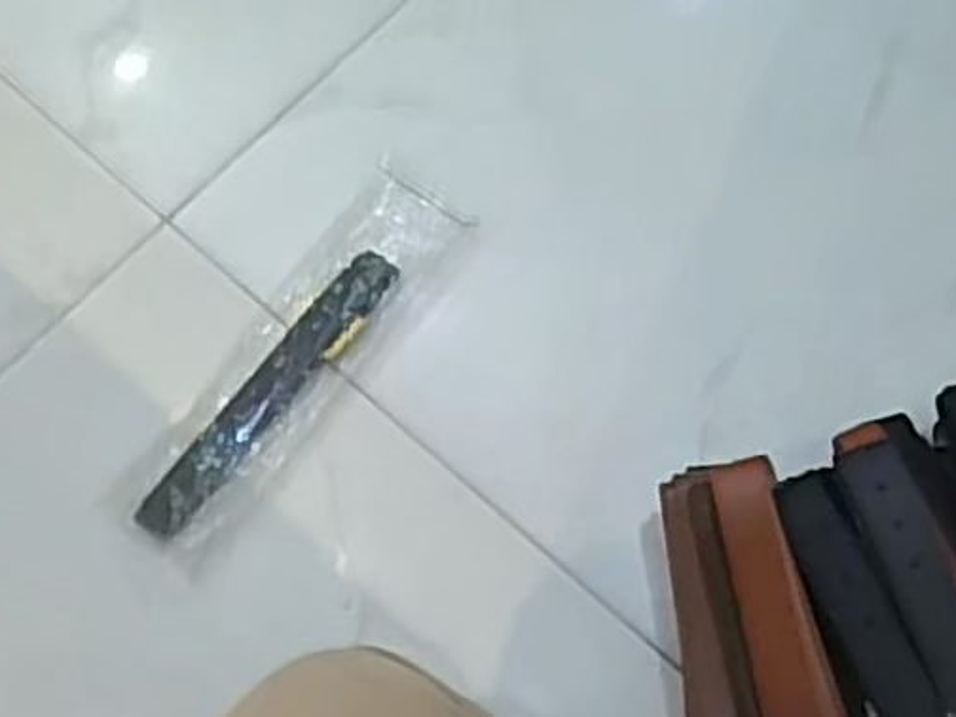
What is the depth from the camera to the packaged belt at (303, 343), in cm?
84.3
